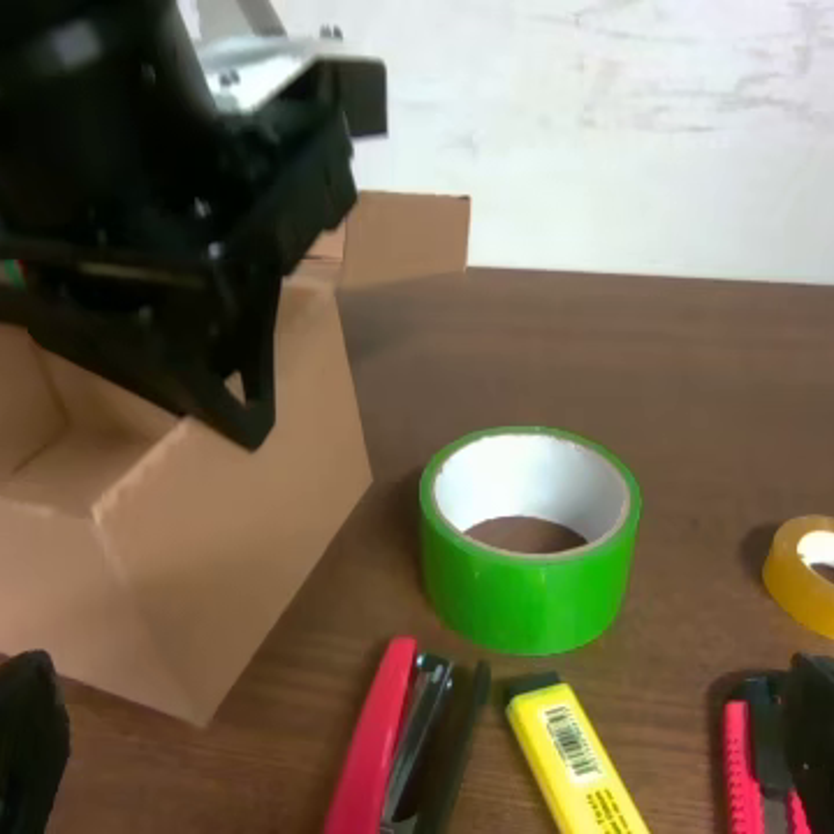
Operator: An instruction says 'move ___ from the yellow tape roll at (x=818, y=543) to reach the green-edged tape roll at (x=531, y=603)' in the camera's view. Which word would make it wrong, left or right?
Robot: Right.
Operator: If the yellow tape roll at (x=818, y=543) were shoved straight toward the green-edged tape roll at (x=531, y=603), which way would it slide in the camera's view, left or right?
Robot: Left.
